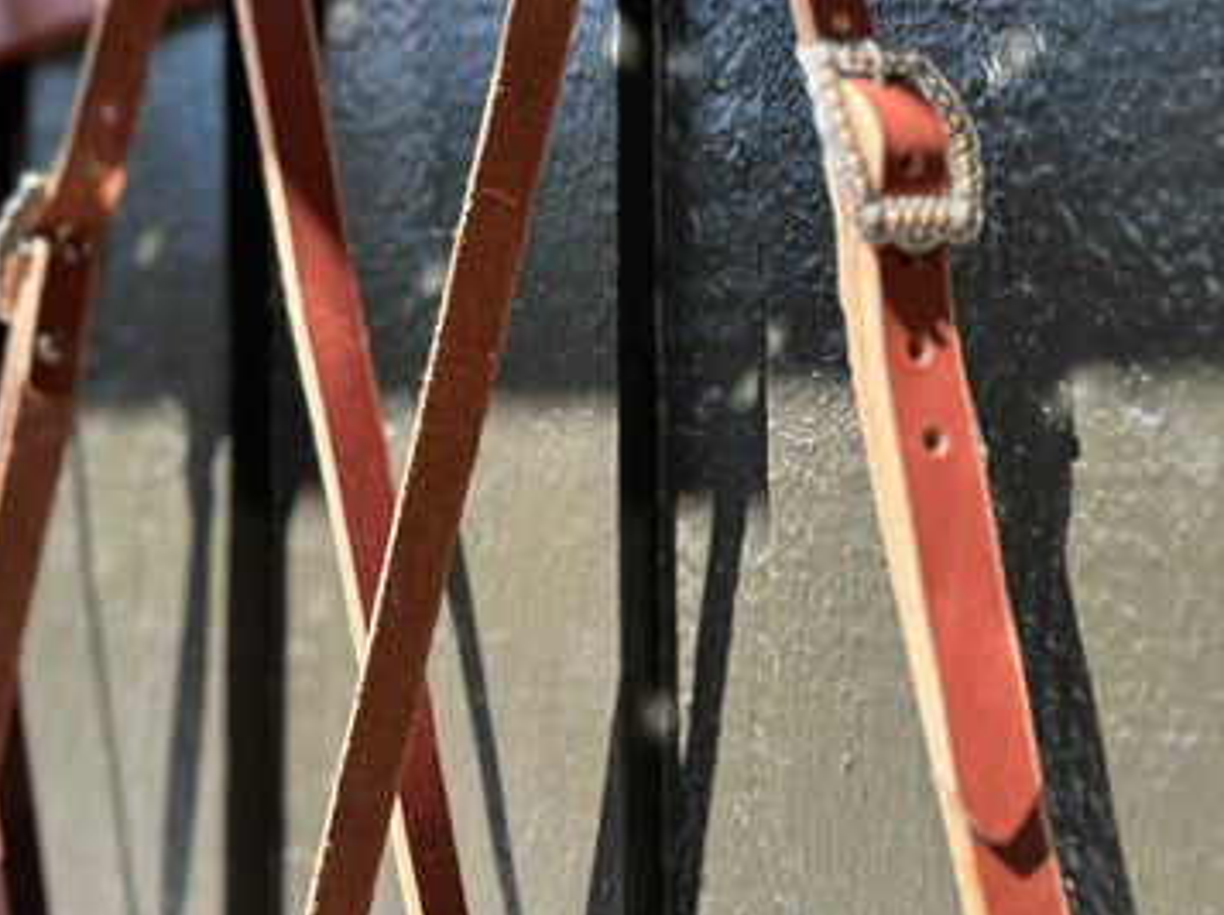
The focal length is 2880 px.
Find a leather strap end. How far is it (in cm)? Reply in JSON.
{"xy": [937, 484], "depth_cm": 56.4}
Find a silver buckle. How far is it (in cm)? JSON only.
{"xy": [852, 162], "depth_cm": 56.3}
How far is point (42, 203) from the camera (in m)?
0.75
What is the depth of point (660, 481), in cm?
69.7
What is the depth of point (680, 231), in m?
0.69
